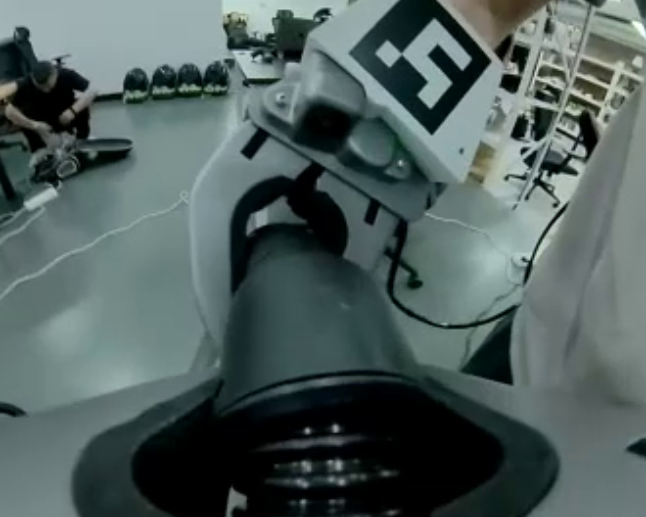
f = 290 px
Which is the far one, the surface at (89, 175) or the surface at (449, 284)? the surface at (89, 175)
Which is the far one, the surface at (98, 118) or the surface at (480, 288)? the surface at (98, 118)
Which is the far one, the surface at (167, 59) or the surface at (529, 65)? the surface at (167, 59)
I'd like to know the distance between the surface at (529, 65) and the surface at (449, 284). 1.58 meters
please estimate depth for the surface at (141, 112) 2.84 meters
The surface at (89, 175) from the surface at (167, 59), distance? 2.42 meters
